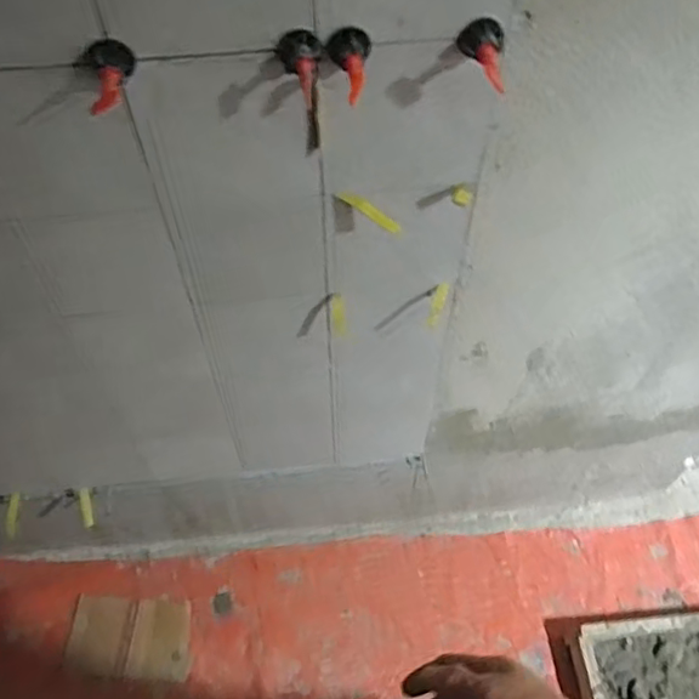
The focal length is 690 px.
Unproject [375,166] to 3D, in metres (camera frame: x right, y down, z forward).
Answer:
(0.024, -0.167, 0.633)

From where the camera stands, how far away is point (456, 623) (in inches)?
54.86

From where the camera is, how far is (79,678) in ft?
4.333

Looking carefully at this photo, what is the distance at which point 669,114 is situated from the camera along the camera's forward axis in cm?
64.6

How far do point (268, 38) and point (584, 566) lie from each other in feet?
4.224

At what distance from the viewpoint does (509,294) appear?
33.59 inches

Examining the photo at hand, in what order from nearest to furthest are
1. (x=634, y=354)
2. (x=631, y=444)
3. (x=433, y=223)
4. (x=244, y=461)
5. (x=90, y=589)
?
(x=433, y=223) < (x=634, y=354) < (x=244, y=461) < (x=631, y=444) < (x=90, y=589)

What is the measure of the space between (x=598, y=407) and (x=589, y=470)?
30.2 centimetres

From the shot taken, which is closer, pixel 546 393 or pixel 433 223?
pixel 433 223

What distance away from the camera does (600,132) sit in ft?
2.159

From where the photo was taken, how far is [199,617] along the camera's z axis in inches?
55.40

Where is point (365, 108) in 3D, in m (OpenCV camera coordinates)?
(0.014, -0.202, 0.582)

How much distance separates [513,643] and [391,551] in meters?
0.298

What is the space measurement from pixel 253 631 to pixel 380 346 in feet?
2.657

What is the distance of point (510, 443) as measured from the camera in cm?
120.7

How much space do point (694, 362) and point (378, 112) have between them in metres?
0.708

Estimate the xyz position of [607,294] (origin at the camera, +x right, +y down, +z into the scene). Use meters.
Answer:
(0.325, -0.069, 0.872)

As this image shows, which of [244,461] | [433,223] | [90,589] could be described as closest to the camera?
[433,223]

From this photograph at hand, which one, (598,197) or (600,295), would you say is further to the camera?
(600,295)

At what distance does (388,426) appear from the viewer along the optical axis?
1.092 m

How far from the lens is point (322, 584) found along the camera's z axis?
4.642ft

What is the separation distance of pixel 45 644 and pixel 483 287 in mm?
1124

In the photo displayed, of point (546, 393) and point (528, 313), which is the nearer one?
point (528, 313)
